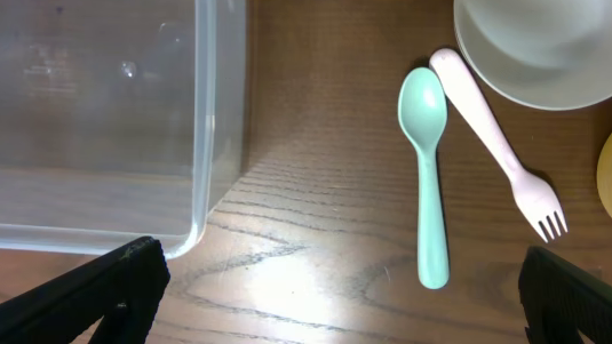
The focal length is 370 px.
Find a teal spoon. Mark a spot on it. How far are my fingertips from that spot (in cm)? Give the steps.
Where the fingertips would meet: pixel (336, 273), depth ≈ 9.5 cm
Teal spoon: pixel (423, 108), depth ≈ 25.6 cm
Forward = object depth - fingertip depth = 25.6 - 9.5 = 16.1 cm
Right of the fingertips ≈ 6.0 cm
Down from the fingertips ≈ -5.5 cm
Total distance = √(forward² + right² + down²) = √(16.1² + 6.0² + (-5.5)²) = 18.0 cm
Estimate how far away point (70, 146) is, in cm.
28.1
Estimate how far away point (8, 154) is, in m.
0.285
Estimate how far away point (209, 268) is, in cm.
28.7
